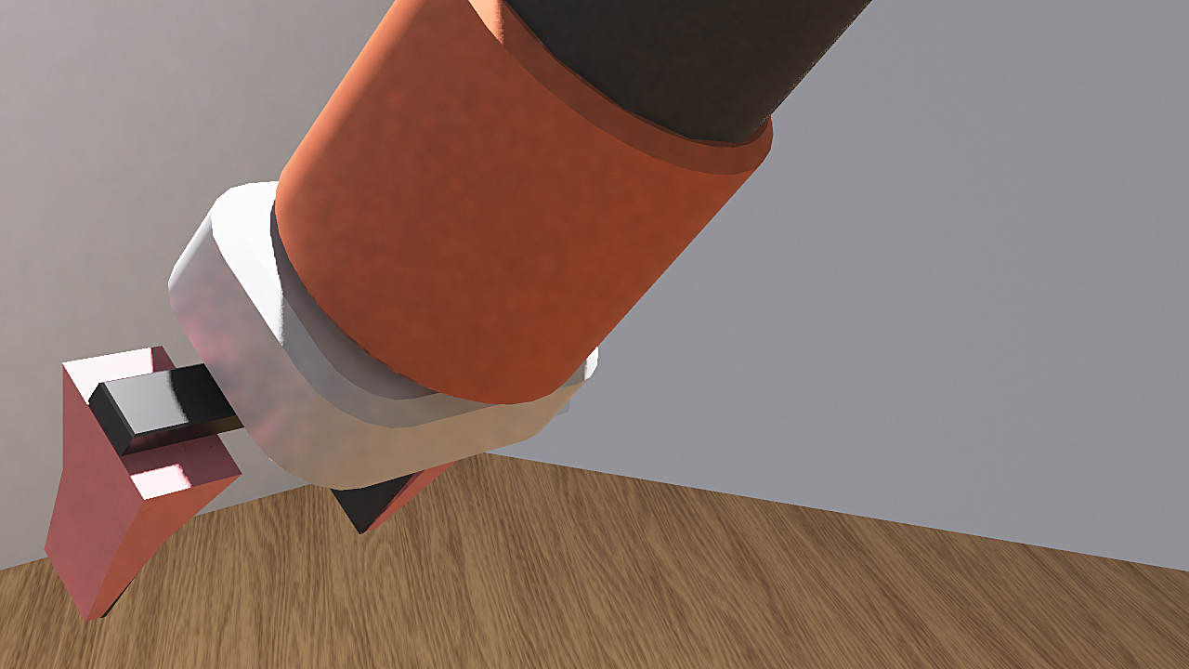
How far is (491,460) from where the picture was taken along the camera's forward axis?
421.0 cm

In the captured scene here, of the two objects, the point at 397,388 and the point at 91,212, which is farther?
the point at 91,212

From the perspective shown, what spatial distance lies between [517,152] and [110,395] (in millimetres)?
83

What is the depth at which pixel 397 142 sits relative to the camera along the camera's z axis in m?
0.251

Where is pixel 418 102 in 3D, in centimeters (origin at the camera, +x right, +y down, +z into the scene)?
(-2.7, -3.6, 24.8)

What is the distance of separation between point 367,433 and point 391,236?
3.5cm

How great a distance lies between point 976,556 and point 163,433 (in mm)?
4357

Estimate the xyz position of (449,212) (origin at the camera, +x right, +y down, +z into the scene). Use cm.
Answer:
(-2.3, -1.9, 25.0)

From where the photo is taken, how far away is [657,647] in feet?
11.013

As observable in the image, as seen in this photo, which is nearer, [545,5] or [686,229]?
[545,5]

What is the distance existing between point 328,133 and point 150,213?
2.849m

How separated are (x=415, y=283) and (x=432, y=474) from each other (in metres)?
0.110

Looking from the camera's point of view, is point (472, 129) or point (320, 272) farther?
point (320, 272)

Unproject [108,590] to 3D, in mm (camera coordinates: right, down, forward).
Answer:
(-92, 48, 302)

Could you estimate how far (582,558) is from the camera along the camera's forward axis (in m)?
3.718

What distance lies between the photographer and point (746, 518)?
4.261 m

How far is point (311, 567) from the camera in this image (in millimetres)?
3316

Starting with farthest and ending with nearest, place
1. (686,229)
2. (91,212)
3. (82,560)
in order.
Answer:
(91,212) → (82,560) → (686,229)

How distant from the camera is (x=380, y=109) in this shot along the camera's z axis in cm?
25.4

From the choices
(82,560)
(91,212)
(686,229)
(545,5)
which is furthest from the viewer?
(91,212)

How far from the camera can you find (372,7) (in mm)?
3352

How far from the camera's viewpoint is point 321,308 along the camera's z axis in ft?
0.884

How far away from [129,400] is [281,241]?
3.8cm
